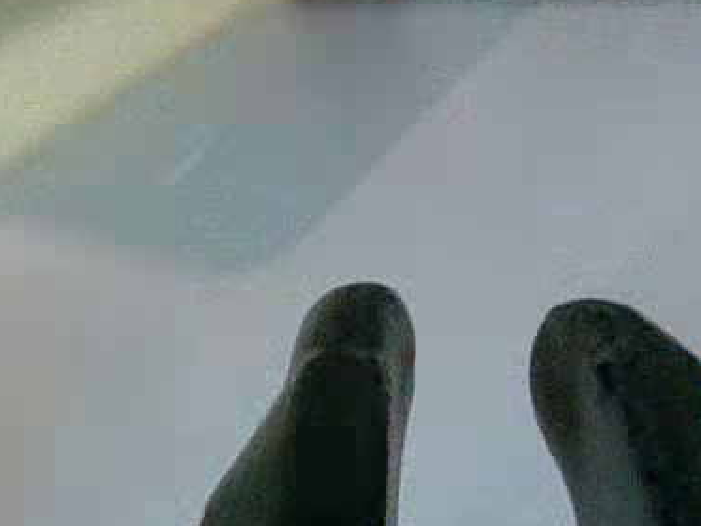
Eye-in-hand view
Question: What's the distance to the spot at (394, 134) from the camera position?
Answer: About 500 mm

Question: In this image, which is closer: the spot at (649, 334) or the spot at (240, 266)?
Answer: The spot at (649, 334)

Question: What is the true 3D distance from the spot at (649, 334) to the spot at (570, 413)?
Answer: About 13 mm

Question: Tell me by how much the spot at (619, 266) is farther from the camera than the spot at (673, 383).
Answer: About 267 mm

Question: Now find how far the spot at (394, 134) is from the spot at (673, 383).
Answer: About 440 mm

